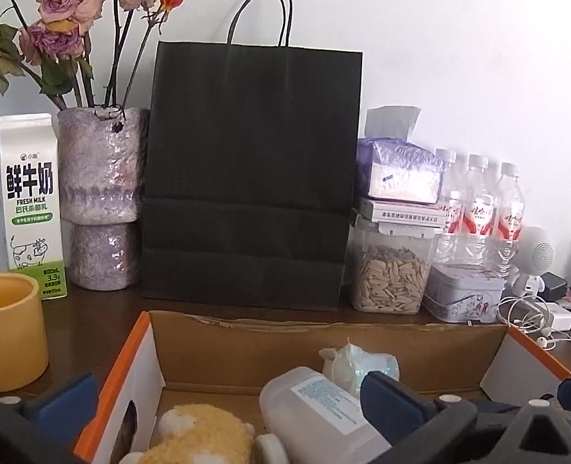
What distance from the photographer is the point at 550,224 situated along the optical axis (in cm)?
65.5

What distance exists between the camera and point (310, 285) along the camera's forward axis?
0.51 metres

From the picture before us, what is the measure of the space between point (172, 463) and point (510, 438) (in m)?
0.15

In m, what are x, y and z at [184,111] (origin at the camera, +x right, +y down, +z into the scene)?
(-0.117, -0.147, 0.472)

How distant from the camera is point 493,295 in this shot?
526 millimetres

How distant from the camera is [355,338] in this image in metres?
0.32

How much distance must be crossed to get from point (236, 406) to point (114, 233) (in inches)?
11.80

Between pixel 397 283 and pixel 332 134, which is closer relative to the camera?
pixel 332 134

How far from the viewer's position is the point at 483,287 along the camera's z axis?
0.52 m

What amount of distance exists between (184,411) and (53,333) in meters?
0.25

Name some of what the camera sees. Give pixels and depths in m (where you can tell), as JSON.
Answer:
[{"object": "yellow plush toy", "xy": [199, 449], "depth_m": 0.175}, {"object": "orange-rimmed cardboard box", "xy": [320, 341], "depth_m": 0.317}, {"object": "clear plastic container", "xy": [314, 424]}, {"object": "round white disc", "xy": [272, 457], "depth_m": 0.195}, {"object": "milk carton", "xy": [31, 206], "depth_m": 0.417}, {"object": "black paper bag", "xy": [251, 171], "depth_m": 0.489}]

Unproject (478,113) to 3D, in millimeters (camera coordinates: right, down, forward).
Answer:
(318, -197, 602)

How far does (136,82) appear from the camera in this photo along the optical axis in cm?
53.1

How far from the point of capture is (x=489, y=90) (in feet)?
1.95

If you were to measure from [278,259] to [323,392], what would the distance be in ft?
0.97

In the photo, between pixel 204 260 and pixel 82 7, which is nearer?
pixel 82 7

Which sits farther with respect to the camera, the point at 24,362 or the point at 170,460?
the point at 24,362

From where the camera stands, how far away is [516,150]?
0.62m
